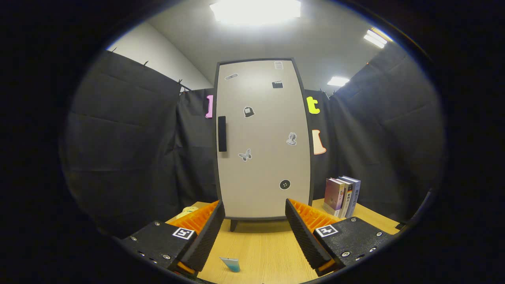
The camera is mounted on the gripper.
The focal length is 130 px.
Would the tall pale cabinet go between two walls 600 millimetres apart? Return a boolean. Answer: true
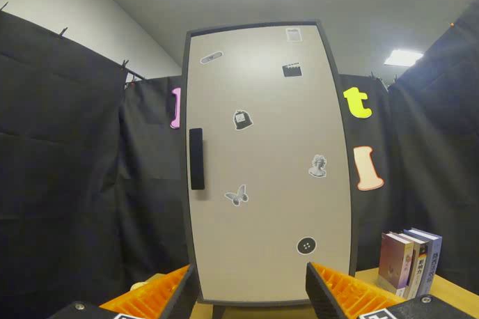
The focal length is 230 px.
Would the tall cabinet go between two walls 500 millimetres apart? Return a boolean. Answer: true
